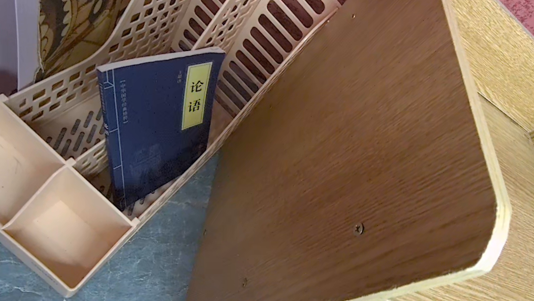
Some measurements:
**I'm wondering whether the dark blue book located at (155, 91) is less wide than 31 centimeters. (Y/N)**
Y

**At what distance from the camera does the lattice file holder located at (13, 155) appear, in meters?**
The lattice file holder located at (13, 155) sits about 0.352 meters away.

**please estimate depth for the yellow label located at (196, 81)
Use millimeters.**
It's 397 millimeters away.

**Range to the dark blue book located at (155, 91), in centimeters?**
The dark blue book located at (155, 91) sits about 36.3 centimeters away.

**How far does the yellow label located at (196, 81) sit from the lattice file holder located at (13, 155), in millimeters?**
roughly 195 millimeters

